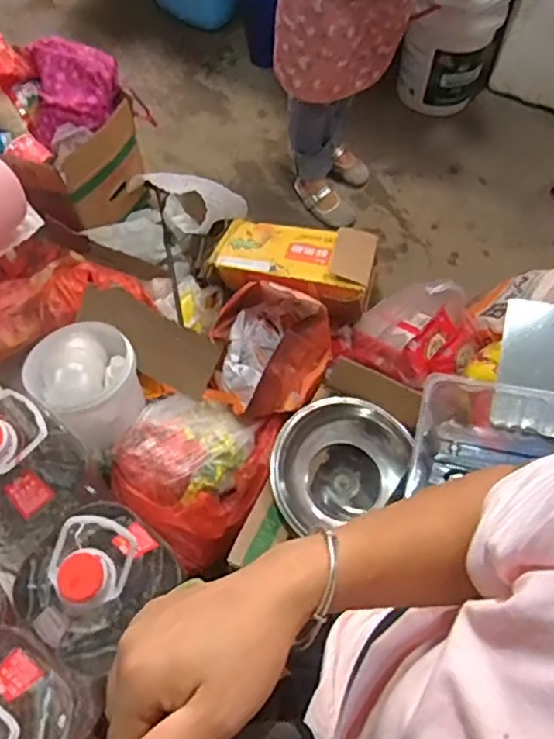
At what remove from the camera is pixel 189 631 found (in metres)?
0.300

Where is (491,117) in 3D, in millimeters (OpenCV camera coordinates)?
(656, -773, 1840)

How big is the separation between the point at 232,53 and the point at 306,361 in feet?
4.038

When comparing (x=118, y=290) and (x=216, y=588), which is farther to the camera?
(x=118, y=290)

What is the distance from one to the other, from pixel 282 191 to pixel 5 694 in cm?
137.7

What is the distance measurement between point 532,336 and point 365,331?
0.435 meters

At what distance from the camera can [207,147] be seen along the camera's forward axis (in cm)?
186.0

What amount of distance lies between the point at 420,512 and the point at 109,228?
1.382m

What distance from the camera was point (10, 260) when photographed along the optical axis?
1.419 meters

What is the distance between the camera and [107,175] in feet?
5.082

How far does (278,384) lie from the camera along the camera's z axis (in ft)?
4.259

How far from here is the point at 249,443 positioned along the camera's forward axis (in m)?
1.280

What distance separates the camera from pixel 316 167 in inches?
68.28

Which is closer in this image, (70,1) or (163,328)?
(163,328)

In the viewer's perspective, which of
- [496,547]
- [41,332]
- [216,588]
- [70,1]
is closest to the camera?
[496,547]

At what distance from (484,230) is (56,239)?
1184 mm

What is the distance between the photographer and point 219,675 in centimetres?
28.6

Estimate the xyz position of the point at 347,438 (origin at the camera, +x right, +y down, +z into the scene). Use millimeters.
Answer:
(141, 134, 1236)

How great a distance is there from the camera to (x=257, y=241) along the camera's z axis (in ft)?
4.749

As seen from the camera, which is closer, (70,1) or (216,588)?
(216,588)

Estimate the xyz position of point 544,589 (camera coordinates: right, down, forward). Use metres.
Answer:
(0.102, 0.083, 0.239)

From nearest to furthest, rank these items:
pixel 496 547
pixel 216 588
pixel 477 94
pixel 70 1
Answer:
1. pixel 496 547
2. pixel 216 588
3. pixel 477 94
4. pixel 70 1

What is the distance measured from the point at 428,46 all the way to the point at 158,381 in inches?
47.72
